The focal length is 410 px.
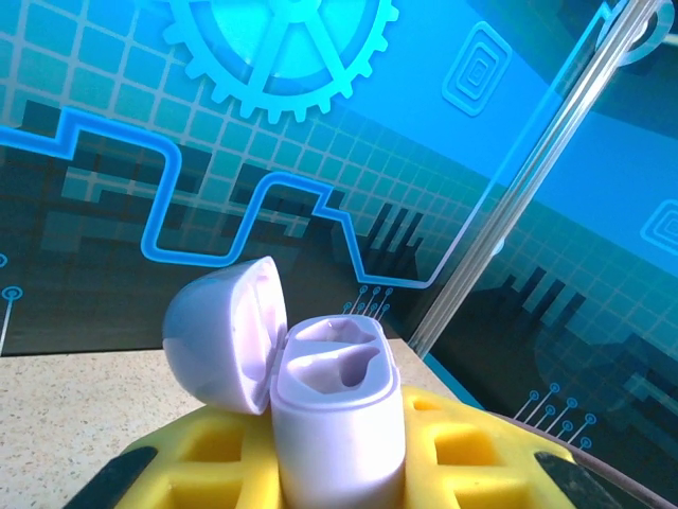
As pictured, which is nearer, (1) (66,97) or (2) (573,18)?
(1) (66,97)

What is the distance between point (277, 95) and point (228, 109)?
2.39 inches

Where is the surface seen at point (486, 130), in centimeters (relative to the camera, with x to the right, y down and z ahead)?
(25.9, -21.6, 72.1)

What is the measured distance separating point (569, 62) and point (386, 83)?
1.361ft

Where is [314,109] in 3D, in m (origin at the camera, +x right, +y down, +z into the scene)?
(-0.031, -0.181, 0.518)

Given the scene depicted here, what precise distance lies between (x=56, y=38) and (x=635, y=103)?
85.7 centimetres

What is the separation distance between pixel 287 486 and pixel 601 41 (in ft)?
3.092

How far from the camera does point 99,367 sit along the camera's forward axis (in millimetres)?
507

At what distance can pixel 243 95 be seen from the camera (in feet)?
1.511

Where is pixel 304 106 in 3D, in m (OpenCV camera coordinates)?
(-0.042, -0.182, 0.508)

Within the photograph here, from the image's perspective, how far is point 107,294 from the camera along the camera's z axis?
1.624ft

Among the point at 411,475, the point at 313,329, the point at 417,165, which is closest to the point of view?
the point at 411,475

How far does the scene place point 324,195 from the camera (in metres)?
0.602

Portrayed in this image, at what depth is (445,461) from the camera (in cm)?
6.9

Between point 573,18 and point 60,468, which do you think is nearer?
point 60,468

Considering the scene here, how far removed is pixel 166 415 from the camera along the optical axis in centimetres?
49.3

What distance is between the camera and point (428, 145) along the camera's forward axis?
0.663 metres

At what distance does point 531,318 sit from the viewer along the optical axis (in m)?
0.816

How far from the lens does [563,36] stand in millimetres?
693

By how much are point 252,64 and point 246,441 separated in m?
0.457

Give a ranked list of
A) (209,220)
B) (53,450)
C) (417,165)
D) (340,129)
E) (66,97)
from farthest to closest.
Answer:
(417,165)
(340,129)
(209,220)
(53,450)
(66,97)

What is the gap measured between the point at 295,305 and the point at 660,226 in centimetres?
62.4

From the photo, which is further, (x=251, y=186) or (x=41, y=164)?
(x=251, y=186)
